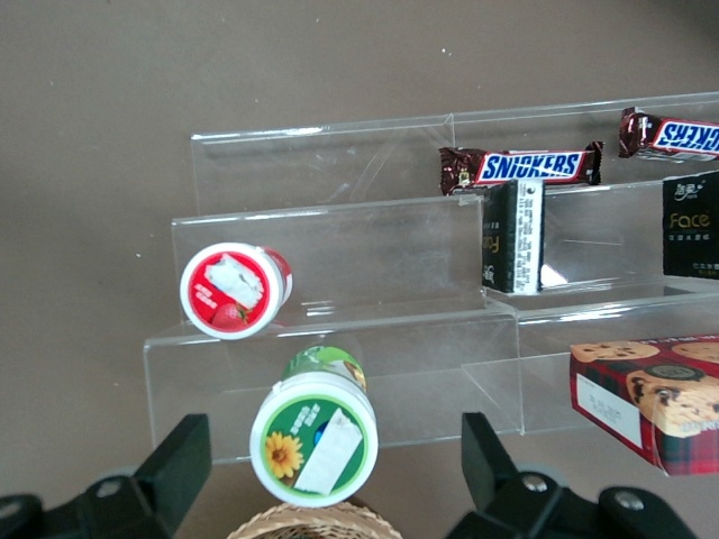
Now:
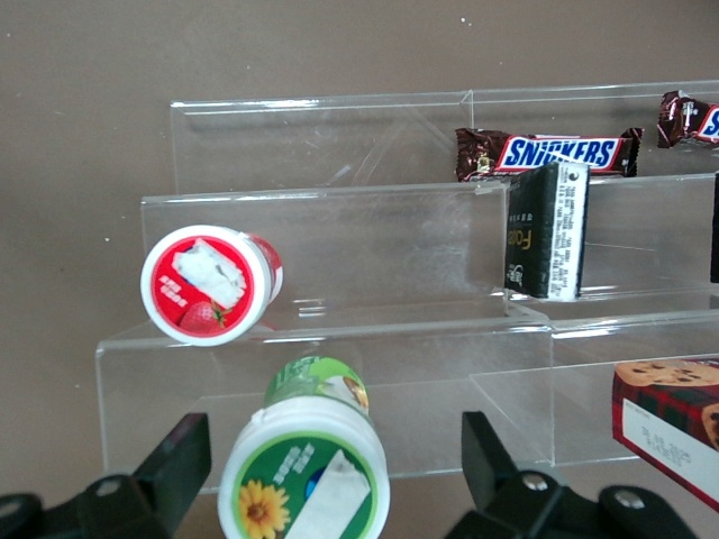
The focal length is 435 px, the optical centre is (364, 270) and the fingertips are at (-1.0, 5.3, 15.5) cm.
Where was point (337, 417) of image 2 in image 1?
[337, 385]
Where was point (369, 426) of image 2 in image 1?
[362, 393]
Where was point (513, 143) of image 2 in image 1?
[489, 159]
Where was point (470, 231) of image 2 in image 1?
[451, 238]
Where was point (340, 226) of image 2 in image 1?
[340, 237]
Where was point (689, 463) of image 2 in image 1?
[620, 419]
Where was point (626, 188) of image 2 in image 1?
[587, 195]
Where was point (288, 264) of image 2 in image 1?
[296, 271]
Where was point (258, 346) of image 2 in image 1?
[274, 339]
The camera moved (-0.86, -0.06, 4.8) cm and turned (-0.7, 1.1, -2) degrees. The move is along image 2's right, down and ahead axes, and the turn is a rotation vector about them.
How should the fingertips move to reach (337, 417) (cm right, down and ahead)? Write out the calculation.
Same point in image 1: (337, 385)
Lens distortion: small
Corrected for the turn = (337, 385) rotated by (0.7, -1.1, 2) degrees = (325, 378)
Parallax in y = 378 - 417 = -39 px
Pixels from centre = 378 - 270 = 108 px
Depth = (focal length × move down - pixels from centre × move ahead) / parallax = (435 × (-0.06) - 108 × 4.8) / (-39) = (-26.1 - 518.4) / (-39) = -544.5 / (-39) = 14.0 cm
Right of the camera = (x - centre x) × depth / focal length = (337 - 364) × 14.0 / 435 = -0.9 cm
Down from the camera = (y - centre y) × depth / focal length = (417 - 270) × 14.0 / 435 = 4.7 cm
From the fingertips = (right, down, depth) - fingertips = (-0.9, 4.7, 14.0) - (-1.0, 5.3, 15.5) = (0.1, -0.6, -1.5) cm
Between the fingers? yes
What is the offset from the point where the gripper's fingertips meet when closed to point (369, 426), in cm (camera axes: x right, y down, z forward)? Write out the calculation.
Same point in image 1: (362, 393)
Lens distortion: small
Corrected for the turn = (362, 393) rotated by (0.7, -1.1, 2) degrees = (349, 387)
Parallax in y = 387 - 426 = -39 px
Pixels from centre = 387 - 270 = 117 px
Depth = (focal length × move down - pixels from centre × move ahead) / parallax = (435 × (-0.06) - 117 × 4.8) / (-39) = (-26.1 - 561.6) / (-39) = -587.7 / (-39) = 15.1 cm
Right of the camera = (x - centre x) × depth / focal length = (369 - 364) × 15.1 / 435 = 0.2 cm
Down from the camera = (y - centre y) × depth / focal length = (426 - 270) × 15.1 / 435 = 5.4 cm
From the fingertips = (right, down, depth) - fingertips = (0.2, 5.4, 15.1) - (-1.0, 5.3, 15.5) = (1.2, 0.1, -0.4) cm
Between the fingers? yes
